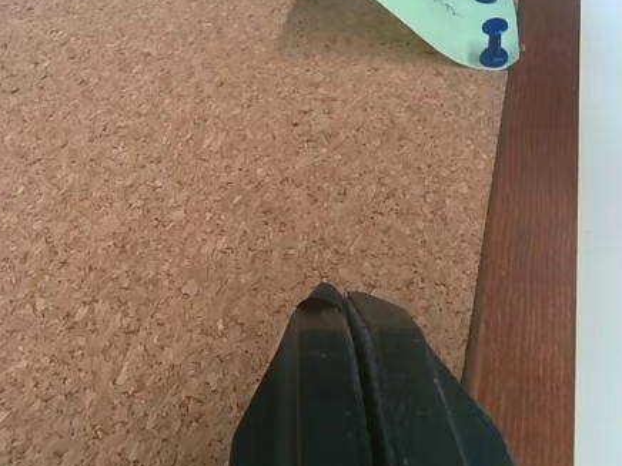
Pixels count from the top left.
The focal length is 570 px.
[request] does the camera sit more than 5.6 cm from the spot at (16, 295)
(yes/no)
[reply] yes
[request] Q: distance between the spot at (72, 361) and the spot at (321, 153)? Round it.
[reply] 7 cm
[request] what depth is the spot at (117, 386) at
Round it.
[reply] 10 cm
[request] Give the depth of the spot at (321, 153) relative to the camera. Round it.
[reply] 14 cm
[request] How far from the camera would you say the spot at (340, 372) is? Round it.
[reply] 7 cm
